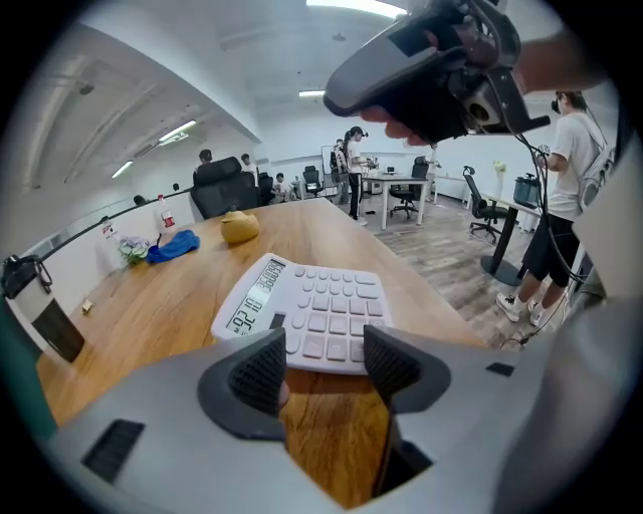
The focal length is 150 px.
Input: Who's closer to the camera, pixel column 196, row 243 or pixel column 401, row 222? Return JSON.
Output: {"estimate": "pixel column 196, row 243"}
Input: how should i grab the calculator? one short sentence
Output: Grip it gently by its side edges so you don't press the keys or the display.
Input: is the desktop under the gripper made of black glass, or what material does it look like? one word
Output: Wood
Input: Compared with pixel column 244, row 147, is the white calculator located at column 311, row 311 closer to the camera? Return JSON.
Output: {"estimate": true}
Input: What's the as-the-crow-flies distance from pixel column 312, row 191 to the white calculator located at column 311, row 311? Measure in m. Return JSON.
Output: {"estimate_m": 4.54}
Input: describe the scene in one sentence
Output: A gripper is at a wooden desk with a calculator and a few other items on it, in a bright office where several people are standing or sitting in the background.
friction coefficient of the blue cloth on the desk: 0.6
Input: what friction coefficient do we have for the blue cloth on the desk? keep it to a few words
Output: 0.6
